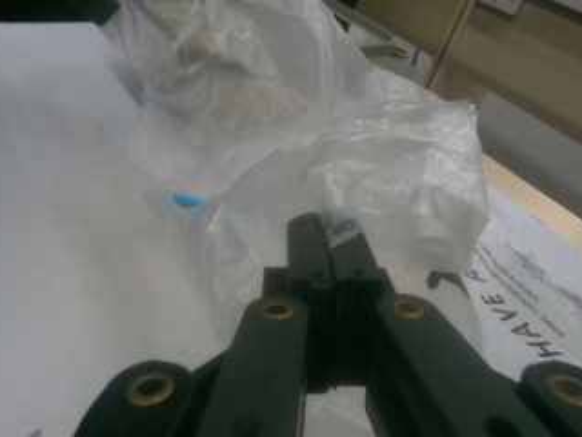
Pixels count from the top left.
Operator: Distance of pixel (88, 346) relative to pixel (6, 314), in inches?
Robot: 2.2 inches
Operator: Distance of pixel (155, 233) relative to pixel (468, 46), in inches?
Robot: 66.2 inches
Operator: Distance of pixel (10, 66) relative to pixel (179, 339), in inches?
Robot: 14.9 inches
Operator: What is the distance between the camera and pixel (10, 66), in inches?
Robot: 16.5 inches
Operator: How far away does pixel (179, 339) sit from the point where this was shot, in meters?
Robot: 0.244 meters
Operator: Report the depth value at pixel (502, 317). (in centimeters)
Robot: 30.7 centimeters
